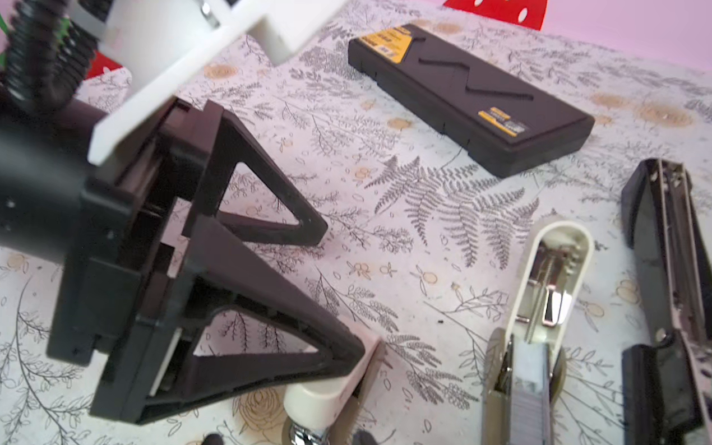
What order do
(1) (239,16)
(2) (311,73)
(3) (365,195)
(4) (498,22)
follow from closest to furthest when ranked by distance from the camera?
(1) (239,16), (3) (365,195), (2) (311,73), (4) (498,22)

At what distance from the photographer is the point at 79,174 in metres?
0.105

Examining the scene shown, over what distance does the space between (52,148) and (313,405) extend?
12.3cm

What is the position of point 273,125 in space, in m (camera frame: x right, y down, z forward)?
(-0.083, -0.089, 0.366)

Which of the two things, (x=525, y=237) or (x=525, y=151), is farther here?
(x=525, y=151)

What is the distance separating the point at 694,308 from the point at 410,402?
0.458ft

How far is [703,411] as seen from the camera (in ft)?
0.556

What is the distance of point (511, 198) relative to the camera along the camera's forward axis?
30.5cm

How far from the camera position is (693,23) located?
0.477m

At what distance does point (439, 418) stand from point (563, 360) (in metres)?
0.061

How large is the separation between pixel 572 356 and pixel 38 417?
27.9 cm

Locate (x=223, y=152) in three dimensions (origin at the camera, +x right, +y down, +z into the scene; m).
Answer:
(-0.065, -0.032, 0.175)

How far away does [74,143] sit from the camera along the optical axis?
0.347ft

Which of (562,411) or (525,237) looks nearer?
(562,411)

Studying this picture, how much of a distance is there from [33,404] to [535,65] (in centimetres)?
52.8

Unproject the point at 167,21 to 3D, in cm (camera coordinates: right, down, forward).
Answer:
(-5.7, -5.7, 10.8)

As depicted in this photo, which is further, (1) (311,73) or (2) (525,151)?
(1) (311,73)

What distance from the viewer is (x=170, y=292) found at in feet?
0.300

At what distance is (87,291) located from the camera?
0.309 feet

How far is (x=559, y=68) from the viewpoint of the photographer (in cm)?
46.1

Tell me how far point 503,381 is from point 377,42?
0.365 meters

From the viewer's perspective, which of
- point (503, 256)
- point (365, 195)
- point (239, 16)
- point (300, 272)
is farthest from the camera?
point (365, 195)

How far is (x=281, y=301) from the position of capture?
0.362ft
